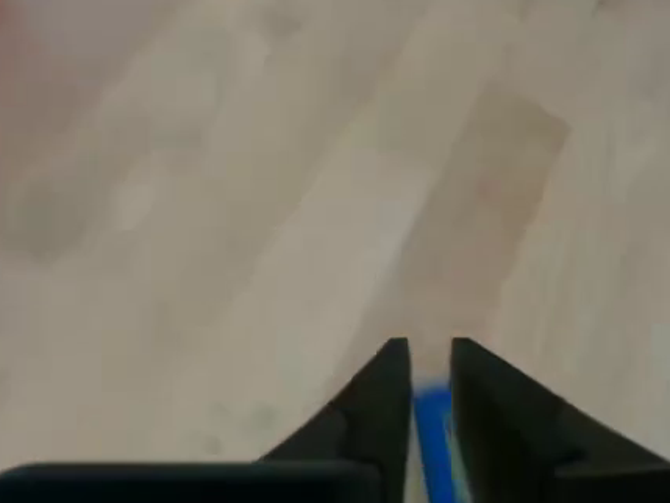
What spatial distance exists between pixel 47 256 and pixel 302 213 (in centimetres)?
9.4

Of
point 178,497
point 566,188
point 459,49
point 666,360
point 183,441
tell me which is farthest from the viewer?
point 459,49

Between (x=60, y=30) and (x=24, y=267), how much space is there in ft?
0.351

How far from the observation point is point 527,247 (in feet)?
0.717

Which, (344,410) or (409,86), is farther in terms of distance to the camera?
(409,86)

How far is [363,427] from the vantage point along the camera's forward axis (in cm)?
6.6

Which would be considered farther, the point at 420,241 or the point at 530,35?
the point at 530,35

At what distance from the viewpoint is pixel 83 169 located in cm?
20.6

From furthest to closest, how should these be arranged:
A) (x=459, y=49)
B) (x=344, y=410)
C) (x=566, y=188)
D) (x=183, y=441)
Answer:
1. (x=459, y=49)
2. (x=566, y=188)
3. (x=183, y=441)
4. (x=344, y=410)

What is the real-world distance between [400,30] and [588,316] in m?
0.165

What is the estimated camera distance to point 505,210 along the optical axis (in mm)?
224

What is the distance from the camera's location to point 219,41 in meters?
0.237

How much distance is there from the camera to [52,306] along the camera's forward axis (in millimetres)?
186

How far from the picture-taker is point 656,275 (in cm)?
22.2

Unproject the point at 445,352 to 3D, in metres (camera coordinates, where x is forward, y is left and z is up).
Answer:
(0.197, -0.044, -0.040)

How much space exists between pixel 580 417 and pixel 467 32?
9.43 inches

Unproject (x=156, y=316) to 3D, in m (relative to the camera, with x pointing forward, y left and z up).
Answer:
(0.189, 0.064, -0.024)

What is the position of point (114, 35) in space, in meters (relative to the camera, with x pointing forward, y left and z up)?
(0.230, 0.095, 0.094)

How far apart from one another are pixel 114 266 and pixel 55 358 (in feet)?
0.121

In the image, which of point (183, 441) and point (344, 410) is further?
point (183, 441)

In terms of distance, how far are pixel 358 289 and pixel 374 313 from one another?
0.011 meters

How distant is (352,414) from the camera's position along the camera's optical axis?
0.228 ft

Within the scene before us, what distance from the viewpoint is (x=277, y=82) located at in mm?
233
